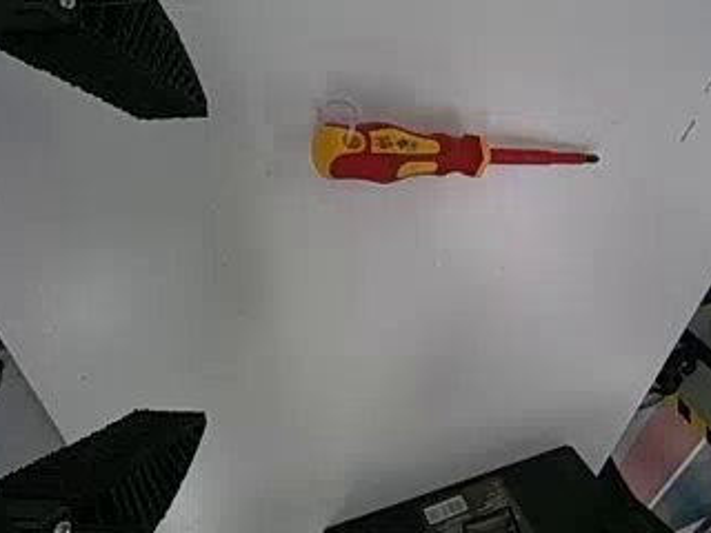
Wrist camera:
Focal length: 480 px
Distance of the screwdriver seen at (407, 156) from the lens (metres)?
About 0.245 metres from the camera.
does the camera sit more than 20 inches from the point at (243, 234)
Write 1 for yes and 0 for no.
0
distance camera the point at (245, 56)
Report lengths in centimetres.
About 22.2 centimetres.
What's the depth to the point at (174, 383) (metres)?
Somewhere near 0.329 metres.
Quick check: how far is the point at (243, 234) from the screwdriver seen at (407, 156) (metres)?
My estimate is 0.103 metres.
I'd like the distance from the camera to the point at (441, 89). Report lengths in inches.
Somewhere near 10.2 inches.
